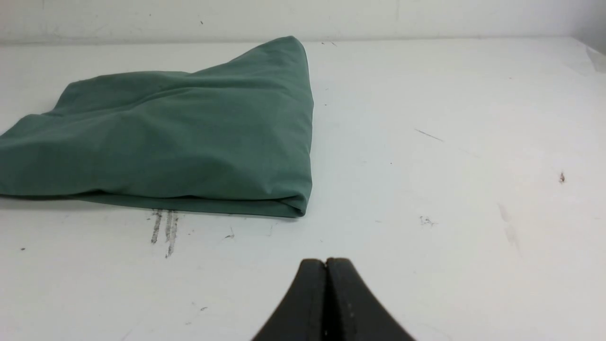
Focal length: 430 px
What's the distance between point (x=506, y=74) and point (x=426, y=112)?
A. 17.5 centimeters
B. 33.0 centimeters
A
What's the z-distance of point (x=348, y=322) from the camera?
A. 8.2 centimeters
B. 15.6 centimeters
A
What's the range from the camera to point (x=506, y=74)?
A. 61.4 centimeters
B. 34.3 centimeters
A
Point (x=426, y=112) is how far from the camera?
A. 52.7 centimeters
B. 234.1 centimeters
C. 111.1 centimeters
A
Depth reading at point (x=120, y=211)?
A. 74.1 centimeters
B. 37.8 centimeters
B
Depth ordering question: point (x=315, y=322) in front of point (x=79, y=141) relative to the camera?
A. No
B. Yes
B
depth of point (x=516, y=18)
A. 50.8 centimeters
B. 35.4 centimeters
C. 24.6 centimeters
D. 72.9 centimeters
D
